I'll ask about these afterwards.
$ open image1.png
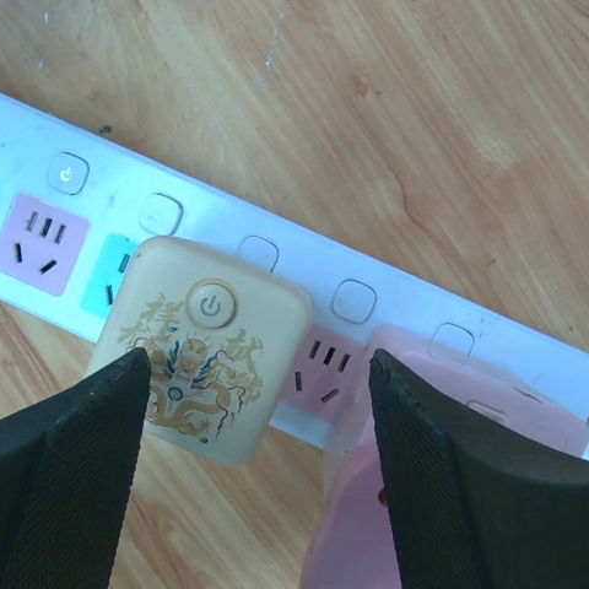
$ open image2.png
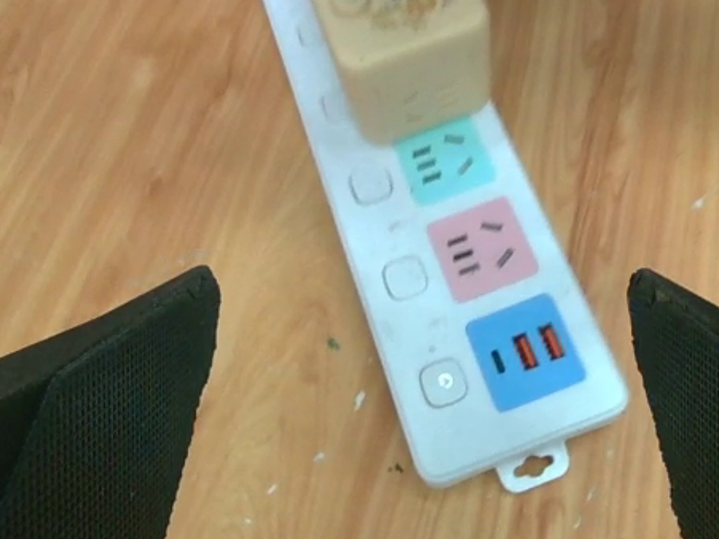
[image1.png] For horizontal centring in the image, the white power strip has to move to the right.
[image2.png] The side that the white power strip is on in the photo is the right.
